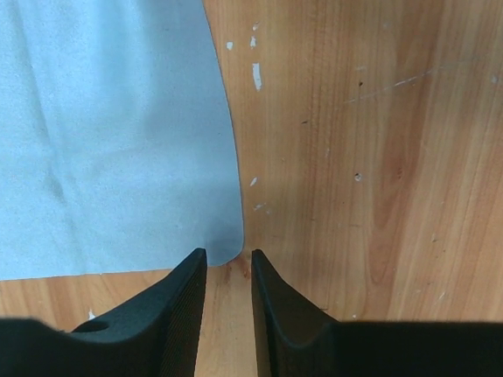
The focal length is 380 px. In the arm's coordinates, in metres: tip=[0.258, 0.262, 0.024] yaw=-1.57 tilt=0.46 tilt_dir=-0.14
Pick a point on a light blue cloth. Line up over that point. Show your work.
Light blue cloth: at (56, 165)
Going straight down, the gripper lands at: (227, 247)
Gap right in the picture: about -0.062 m
Gap up in the picture: about 0.037 m
Picture right, in the arm's axes = (cos(yaw), sin(yaw)) = (cos(-1.57), sin(-1.57)) = (0.001, -1.000)
Picture up, in the arm's axes = (-sin(yaw), cos(yaw)) = (1.000, 0.001)
Move = gap right * picture right + gap up * picture up = -0.062 * (0.001, -1.000) + 0.037 * (1.000, 0.001) = (0.037, 0.062) m
Goal = tip + move = (0.258, 0.262) + (0.037, 0.062) = (0.295, 0.324) m
Length of the move = sqrt(0.037^2 + 0.062^2) = 0.072 m
Lined up to begin with (within 0.02 m)? 0.072 >= 0.02, so no
